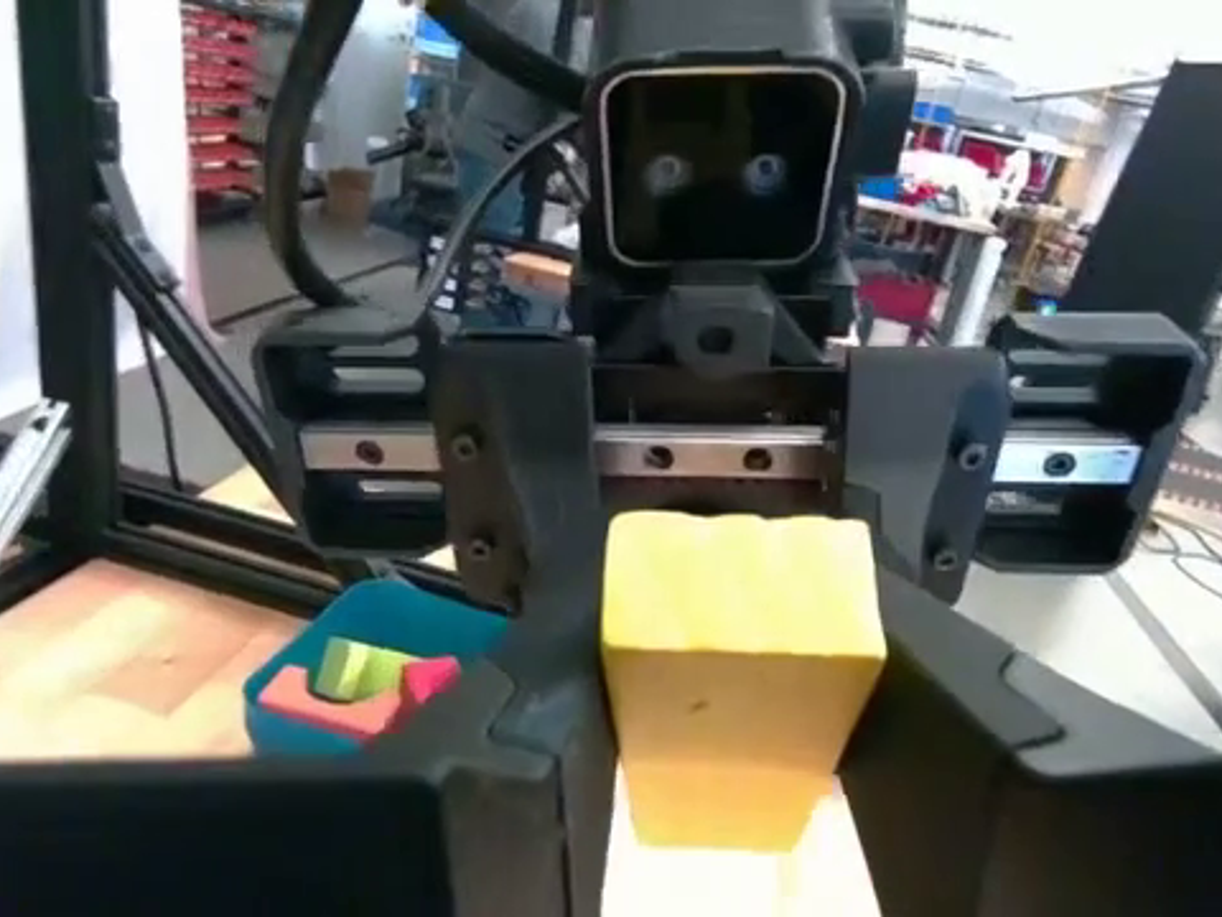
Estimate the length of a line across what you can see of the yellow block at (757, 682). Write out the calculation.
Actual span ~ 2.6 cm
Opposite edges: (607, 677), (871, 686)
Apparent span = sqrt((871 - 607)**2 + (686 - 677)**2) = 264 px
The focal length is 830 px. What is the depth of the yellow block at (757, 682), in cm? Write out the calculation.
Distance = focal length * actual span / apparent span = 830 * 2.6 / 264 = 8.2 cm
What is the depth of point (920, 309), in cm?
430.9
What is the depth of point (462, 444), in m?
0.154
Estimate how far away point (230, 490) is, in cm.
65.9
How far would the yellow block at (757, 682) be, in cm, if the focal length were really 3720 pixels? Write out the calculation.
Distance = focal length * actual span / apparent span = 3720 * 2.6 / 264 = 36.6 cm
